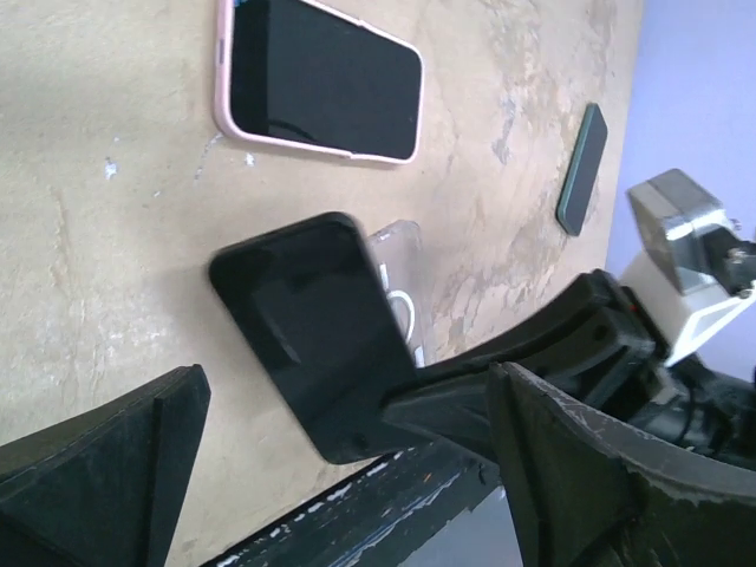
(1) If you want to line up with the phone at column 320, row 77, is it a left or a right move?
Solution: left
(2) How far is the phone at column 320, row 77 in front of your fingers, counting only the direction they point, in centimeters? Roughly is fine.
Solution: 19 cm
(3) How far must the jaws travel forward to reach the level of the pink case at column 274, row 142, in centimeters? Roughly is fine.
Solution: 15 cm
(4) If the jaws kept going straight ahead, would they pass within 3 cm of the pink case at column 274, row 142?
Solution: no
